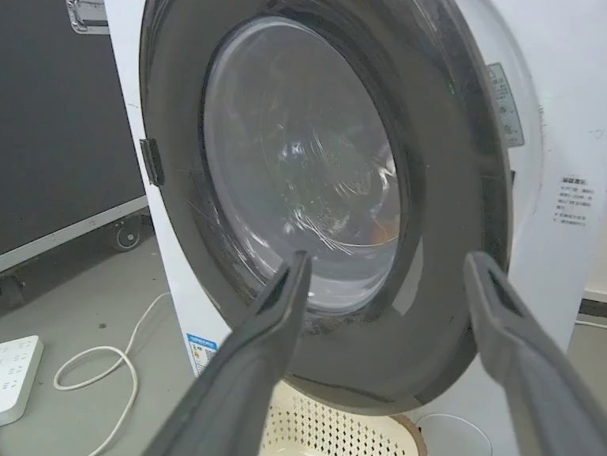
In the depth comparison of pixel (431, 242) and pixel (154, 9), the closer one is pixel (431, 242).
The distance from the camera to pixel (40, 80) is 110.0 cm.
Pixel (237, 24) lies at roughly 40.4 cm from the camera.
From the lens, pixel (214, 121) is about 49.5 cm away.
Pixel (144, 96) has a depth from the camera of 51.8 cm.
